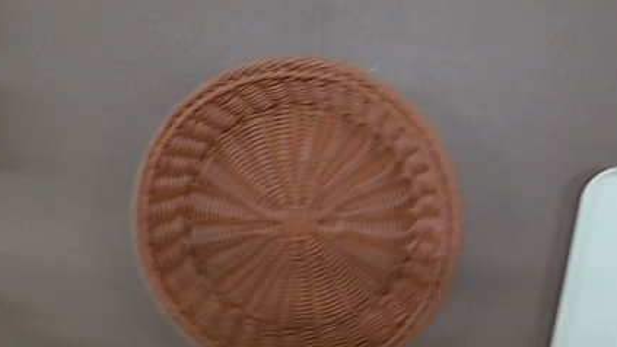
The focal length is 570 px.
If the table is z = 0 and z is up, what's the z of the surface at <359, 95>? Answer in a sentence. Its height is 0.050 m.
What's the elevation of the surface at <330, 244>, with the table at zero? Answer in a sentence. Its height is 0.015 m.
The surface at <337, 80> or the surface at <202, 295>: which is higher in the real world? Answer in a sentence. It's the surface at <337, 80>.
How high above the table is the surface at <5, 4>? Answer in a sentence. Its height is 0.000 m.
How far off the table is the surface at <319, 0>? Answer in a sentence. Its height is 0.000 m.
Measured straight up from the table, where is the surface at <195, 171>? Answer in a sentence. Its height is 0.018 m.
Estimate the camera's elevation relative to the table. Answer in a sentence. It's 0.549 m up.
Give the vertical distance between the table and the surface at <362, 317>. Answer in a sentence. It's 0.020 m up.
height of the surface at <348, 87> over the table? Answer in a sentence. It's 0.052 m up.
